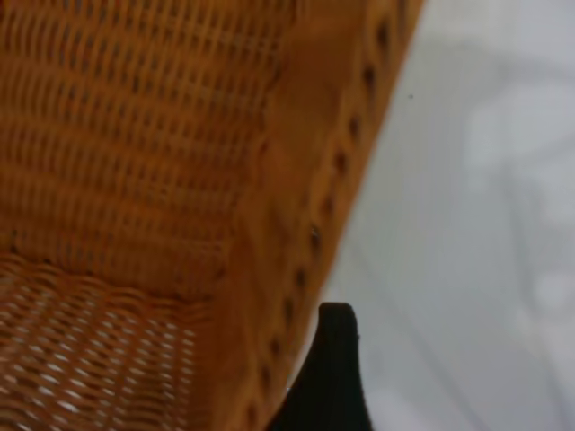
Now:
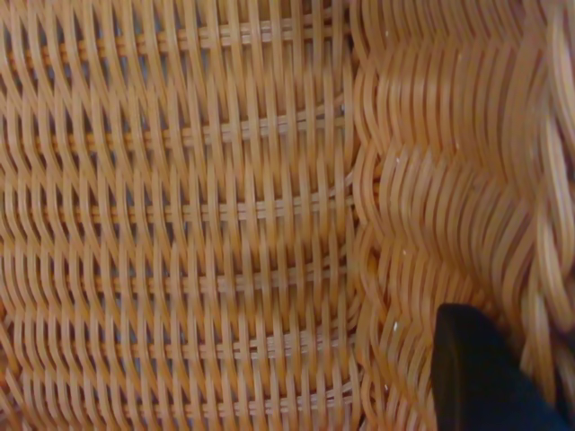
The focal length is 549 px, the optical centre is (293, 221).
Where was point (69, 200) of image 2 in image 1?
[182, 12]
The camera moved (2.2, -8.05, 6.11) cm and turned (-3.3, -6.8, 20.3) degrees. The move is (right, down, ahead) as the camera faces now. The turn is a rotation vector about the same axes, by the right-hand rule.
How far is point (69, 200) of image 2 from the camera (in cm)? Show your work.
Match in image 1: (182, 12)
Lens distortion: small
Without the rotation = (182, 12) rotated by (3.3, 6.8, -20.3) degrees = (175, 22)
Parallax in y = 22 - 200 = -178 px
Pixels from centre = 22 - 221 = -199 px
Depth = (focal length · move down - pixels from centre · move ahead) / parallax = (549 · (-8.05) - (-199) · 6.11) / (-178) = (-4419.45 - (-1215.89)) / (-178) = -3203.56 / (-178) = 18.0 cm
